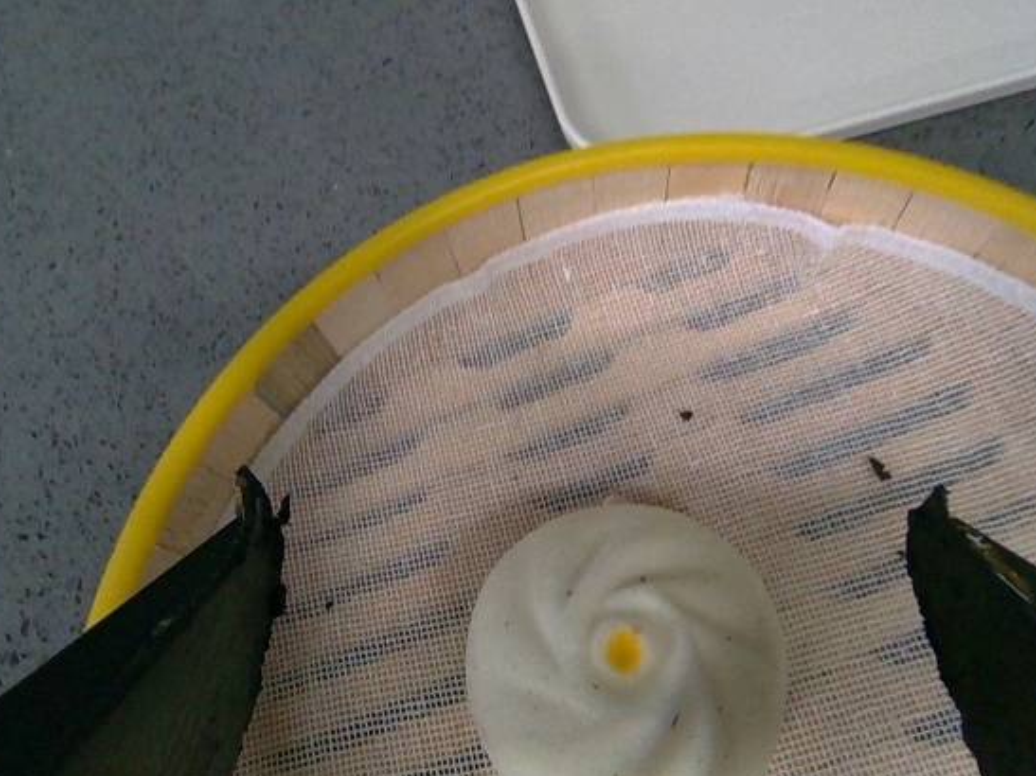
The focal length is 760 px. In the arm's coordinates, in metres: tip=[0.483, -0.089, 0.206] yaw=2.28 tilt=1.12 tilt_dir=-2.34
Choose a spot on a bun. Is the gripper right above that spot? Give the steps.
Bun: pixel (627, 670)
Going straight down, the gripper lands at: (606, 581)
Offset right in the image ≈ 0.002 m
Offset up in the image ≈ -0.015 m
Image right, in the arm's axes = (cos(yaw), sin(yaw)) = (cos(2.28), sin(2.28)) = (-0.651, 0.759)
Image up, in the arm's axes = (-sin(yaw), cos(yaw)) = (-0.759, -0.651)
Move = offset right × image right + offset up × image up = 0.002 × (-0.651, 0.759) + (-0.015) × (-0.759, -0.651) = (0.010, 0.011) m
Goal = tip + move = (0.483, -0.089) + (0.010, 0.011) = (0.493, -0.078) m
Distance to move = √(0.010² + 0.011²) = 0.015 m
Lined up (within 0.02 m)? 0.015 < 0.02, so yes
